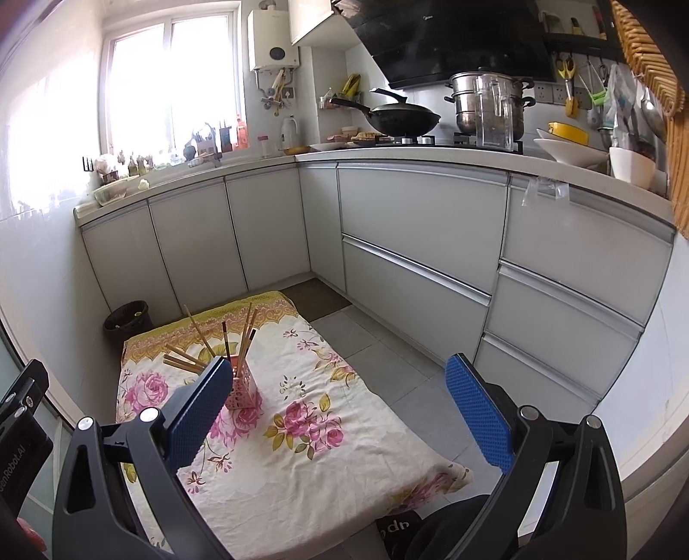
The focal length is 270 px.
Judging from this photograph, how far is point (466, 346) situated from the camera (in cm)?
76.4

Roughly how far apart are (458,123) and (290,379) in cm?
94.7

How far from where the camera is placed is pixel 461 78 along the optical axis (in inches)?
23.38

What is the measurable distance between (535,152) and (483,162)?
53.1 cm

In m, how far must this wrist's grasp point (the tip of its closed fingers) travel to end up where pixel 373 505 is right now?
0.368

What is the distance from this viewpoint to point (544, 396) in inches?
20.87

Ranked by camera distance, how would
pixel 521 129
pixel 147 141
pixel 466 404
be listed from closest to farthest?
pixel 466 404, pixel 521 129, pixel 147 141

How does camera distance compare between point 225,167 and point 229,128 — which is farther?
point 229,128

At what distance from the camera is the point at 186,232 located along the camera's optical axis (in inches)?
44.53

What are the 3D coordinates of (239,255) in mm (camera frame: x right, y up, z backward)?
(-538, 156, -1338)

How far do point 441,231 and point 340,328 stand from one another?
0.704 meters

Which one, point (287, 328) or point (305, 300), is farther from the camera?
point (305, 300)

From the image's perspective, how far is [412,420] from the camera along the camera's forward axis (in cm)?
77.4

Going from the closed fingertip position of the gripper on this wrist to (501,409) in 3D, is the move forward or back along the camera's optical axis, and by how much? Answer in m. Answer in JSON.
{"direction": "back", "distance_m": 0.056}

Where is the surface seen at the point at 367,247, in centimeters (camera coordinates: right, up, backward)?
(11.0, 14.9, -105.7)

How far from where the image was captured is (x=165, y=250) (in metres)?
1.095

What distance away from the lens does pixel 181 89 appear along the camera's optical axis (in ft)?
4.086

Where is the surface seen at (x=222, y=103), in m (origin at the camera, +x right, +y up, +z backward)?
(-0.849, 1.310, -1.452)

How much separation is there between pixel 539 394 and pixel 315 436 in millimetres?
617

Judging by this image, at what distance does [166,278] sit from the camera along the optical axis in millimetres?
1142

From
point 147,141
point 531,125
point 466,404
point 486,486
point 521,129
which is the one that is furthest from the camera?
point 147,141

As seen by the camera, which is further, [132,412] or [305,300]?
[305,300]

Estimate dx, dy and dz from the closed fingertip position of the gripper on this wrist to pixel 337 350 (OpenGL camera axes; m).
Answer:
(-0.012, -0.243, -0.988)

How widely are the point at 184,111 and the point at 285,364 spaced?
1.854 meters

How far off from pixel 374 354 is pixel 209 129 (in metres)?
1.715

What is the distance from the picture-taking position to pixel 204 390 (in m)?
0.087

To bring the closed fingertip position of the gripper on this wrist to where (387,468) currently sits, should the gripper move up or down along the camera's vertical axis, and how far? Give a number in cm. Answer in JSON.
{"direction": "down", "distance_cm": 27.7}
